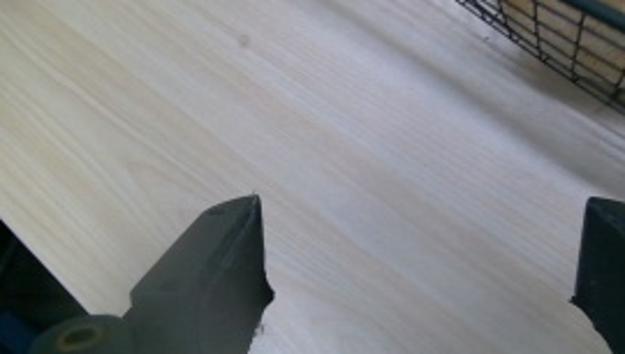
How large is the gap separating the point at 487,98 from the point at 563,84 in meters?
0.027

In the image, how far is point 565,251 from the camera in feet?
0.533

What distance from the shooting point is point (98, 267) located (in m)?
0.258

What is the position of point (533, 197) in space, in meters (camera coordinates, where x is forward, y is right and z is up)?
(0.169, 0.078, -0.007)

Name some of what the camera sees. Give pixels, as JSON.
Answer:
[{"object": "basket", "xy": [607, 26]}]

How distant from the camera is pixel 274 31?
0.741 feet

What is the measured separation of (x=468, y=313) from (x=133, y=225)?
0.531 feet

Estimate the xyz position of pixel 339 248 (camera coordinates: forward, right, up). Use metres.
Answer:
(0.201, 0.011, -0.029)

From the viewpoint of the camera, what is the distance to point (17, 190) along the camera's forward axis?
28.9cm

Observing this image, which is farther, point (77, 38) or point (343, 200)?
point (77, 38)

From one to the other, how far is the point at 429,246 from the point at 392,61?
0.074 m

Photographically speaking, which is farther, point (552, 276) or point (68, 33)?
point (68, 33)

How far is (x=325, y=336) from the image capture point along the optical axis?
19.9 centimetres

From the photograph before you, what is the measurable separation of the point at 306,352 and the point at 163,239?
87 millimetres

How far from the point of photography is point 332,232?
20.3 cm

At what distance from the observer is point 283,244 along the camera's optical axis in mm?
212

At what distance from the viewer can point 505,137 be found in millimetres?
176

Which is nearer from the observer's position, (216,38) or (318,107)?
(318,107)
